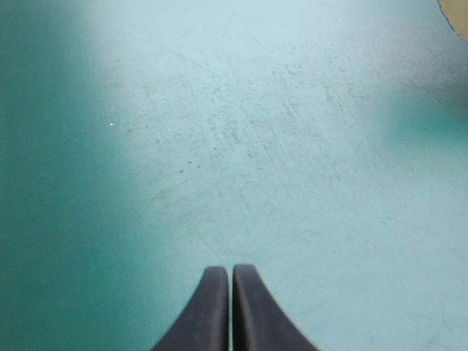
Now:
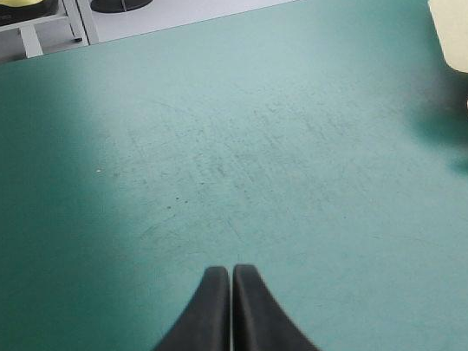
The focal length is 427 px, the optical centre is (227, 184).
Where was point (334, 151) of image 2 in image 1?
[351, 125]
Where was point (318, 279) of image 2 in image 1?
[322, 259]
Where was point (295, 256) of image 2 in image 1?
[302, 234]
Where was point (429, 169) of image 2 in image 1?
[444, 154]
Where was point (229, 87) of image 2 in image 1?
[248, 41]
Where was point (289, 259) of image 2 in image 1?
[295, 236]
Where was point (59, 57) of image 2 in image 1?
out of view
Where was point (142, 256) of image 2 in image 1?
[153, 220]
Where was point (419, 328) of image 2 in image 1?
[412, 317]
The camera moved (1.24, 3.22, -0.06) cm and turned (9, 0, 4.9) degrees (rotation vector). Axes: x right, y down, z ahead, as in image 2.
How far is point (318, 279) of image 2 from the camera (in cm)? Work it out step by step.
Same point in image 1: (322, 259)
Lens distortion: small
With the camera's turn undone = (322, 259) rotated by (-9, 0, -4.9) degrees = (335, 322)
Parallax in y = 322 - 279 = 43 px
Pixels from centre = 322 - 184 = 138 px
Depth = (focal length * move down - pixels from centre * move ahead) / parallax = (427 * 3.22 - 138 * (-0.06)) / 43 = (1374.94 - (-8.28)) / 43 = 1383.22 / 43 = 32.2 cm
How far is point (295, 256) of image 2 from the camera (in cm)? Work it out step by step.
Same point in image 1: (302, 234)
Lens distortion: small
With the camera's turn undone = (302, 234) rotated by (-9, 0, -4.9) degrees = (311, 297)
Parallax in y = 297 - 256 = 41 px
Pixels from centre = 297 - 184 = 113 px
Depth = (focal length * move down - pixels from centre * move ahead) / parallax = (427 * 3.22 - 113 * (-0.06)) / 41 = (1374.94 - (-6.78)) / 41 = 1381.72 / 41 = 33.7 cm
